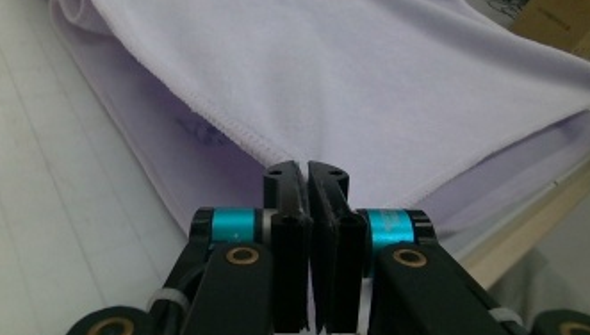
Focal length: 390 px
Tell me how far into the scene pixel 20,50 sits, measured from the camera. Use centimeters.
Roughly 19.9 centimeters.

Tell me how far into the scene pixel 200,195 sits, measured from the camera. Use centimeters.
Roughly 16.5 centimeters.

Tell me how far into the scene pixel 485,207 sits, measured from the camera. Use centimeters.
Roughly 22.4 centimeters.

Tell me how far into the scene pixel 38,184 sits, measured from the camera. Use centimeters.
Roughly 14.8 centimeters.

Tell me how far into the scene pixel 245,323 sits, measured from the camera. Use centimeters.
Roughly 5.5 centimeters.

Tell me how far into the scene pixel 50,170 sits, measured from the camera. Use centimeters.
Roughly 15.5 centimeters.

